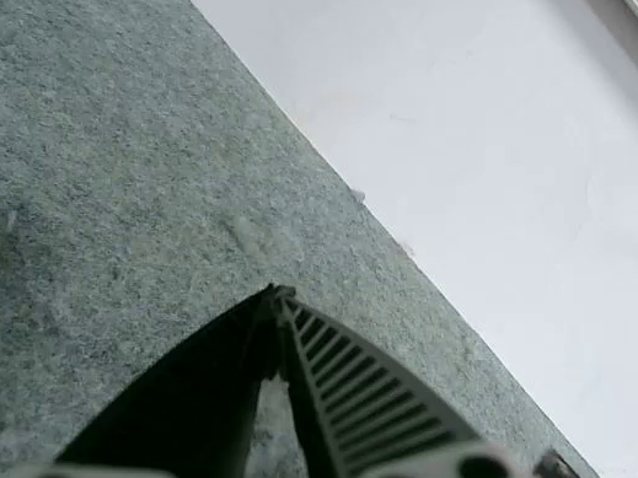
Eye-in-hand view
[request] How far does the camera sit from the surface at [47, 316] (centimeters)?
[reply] 20.7 cm
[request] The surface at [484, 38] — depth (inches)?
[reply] 15.9 in
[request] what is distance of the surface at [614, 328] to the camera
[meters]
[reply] 0.460 m
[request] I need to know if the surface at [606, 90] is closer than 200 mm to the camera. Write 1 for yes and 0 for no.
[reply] 0
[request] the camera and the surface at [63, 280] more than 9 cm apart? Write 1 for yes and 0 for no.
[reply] 1
